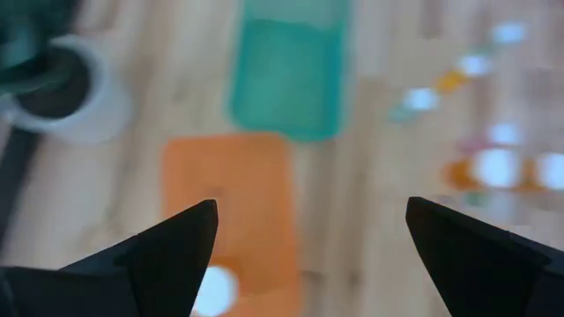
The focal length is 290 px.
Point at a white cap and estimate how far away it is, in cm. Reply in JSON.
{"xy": [496, 168], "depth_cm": 32.0}
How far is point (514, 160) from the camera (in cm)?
40.1
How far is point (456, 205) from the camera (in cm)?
38.1
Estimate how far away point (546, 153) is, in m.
0.409
